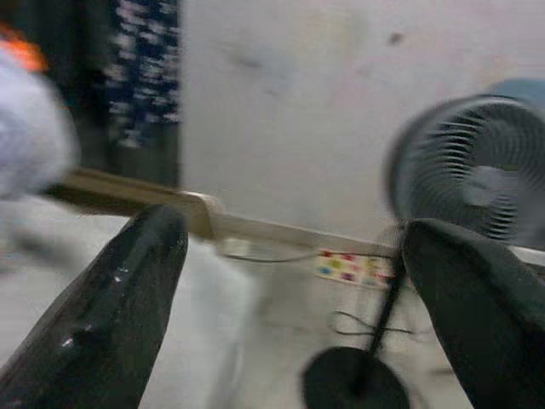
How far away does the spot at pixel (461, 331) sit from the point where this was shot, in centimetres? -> approximately 7.5 cm
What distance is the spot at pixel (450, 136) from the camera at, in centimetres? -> approximately 50.3 cm
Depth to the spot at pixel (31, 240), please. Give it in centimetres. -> approximately 17.2 cm
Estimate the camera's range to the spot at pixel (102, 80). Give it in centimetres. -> approximately 75.9 cm
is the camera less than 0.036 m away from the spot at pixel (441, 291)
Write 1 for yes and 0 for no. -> 0
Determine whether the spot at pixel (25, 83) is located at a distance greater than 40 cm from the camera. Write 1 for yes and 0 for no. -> 0
